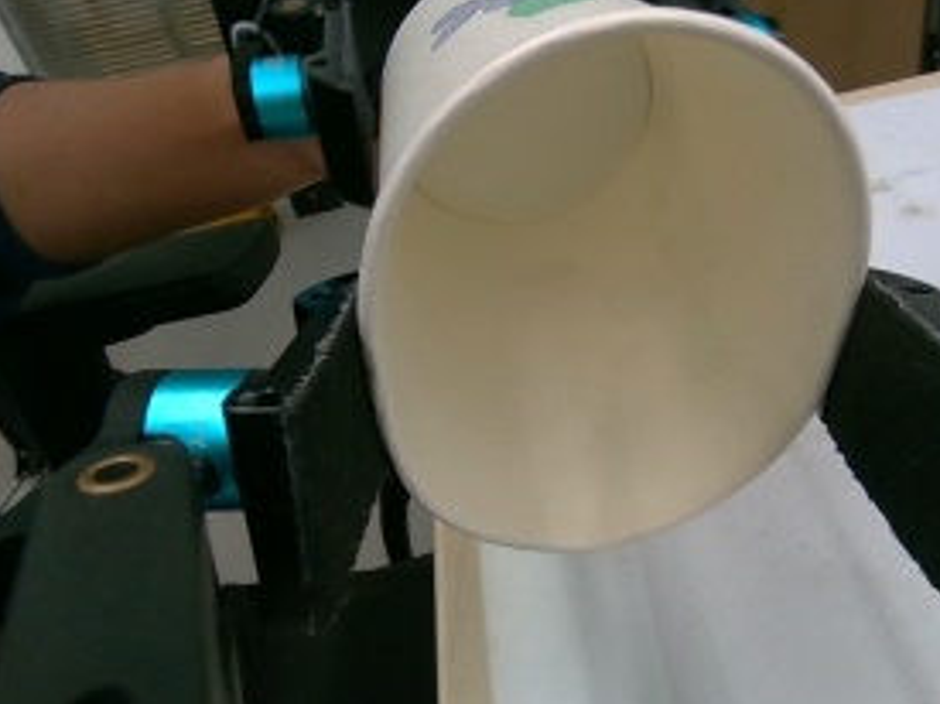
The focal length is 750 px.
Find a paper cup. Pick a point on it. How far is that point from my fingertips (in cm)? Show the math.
Where the fingertips would meet: at (612, 404), depth ≈ 11.2 cm
Paper cup: at (620, 230), depth ≈ 14.5 cm
Forward = object depth - fingertip depth = 14.5 - 11.2 = 3.3 cm
Right of the fingertips ≈ 0.4 cm
Down from the fingertips ≈ -3.2 cm
Straight-line distance = sqrt(forward^2 + right^2 + down^2) = sqrt(3.3^2 + 0.4^2 + (-3.2)^2) = 4.6 cm
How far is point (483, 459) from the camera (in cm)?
10.4
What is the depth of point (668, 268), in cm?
13.3
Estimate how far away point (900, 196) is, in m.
0.40
